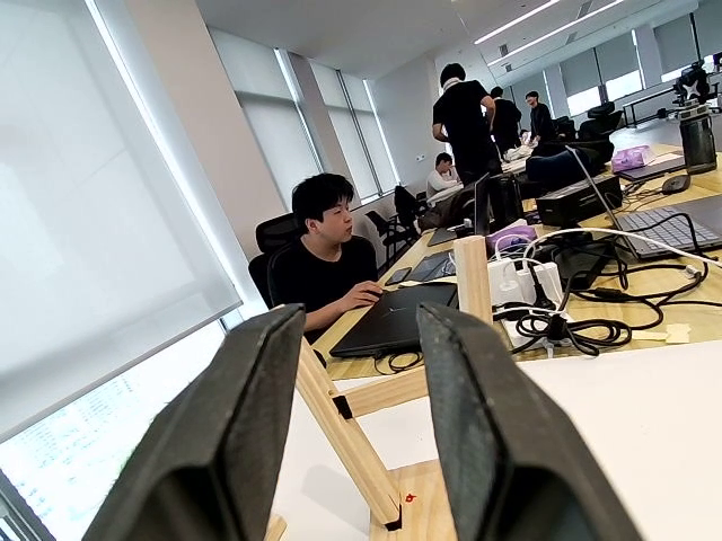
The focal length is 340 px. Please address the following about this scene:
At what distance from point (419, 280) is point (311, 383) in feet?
2.683

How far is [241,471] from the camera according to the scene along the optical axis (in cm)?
6.0

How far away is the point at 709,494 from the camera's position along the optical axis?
24.9 cm

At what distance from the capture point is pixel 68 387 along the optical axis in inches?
48.49

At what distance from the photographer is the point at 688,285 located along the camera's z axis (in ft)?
1.697

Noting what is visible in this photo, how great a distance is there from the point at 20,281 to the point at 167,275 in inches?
20.72

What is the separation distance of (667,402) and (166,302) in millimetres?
1750

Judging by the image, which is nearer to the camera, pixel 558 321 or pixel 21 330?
pixel 558 321

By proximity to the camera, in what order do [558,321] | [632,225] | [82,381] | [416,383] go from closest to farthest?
[416,383] → [558,321] → [632,225] → [82,381]

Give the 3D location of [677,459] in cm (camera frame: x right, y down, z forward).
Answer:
(26.7, 14.2, 28.5)

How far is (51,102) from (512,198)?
1840 millimetres

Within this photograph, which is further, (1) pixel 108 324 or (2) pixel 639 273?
(1) pixel 108 324

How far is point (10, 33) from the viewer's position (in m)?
1.292

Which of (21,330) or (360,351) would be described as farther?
(21,330)

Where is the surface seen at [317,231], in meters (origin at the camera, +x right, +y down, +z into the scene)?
(-0.150, -0.208, 1.203)

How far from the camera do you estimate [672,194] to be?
0.962 metres

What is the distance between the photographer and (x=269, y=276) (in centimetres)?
123.3

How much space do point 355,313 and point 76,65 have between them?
1.700 metres

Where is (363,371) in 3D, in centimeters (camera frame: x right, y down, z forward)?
(0.7, 15.5, 65.5)

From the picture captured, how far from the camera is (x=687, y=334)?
1.411ft

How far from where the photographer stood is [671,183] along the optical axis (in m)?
0.997

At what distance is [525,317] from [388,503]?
340 millimetres

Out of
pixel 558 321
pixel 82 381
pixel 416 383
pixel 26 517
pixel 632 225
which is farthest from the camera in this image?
pixel 82 381
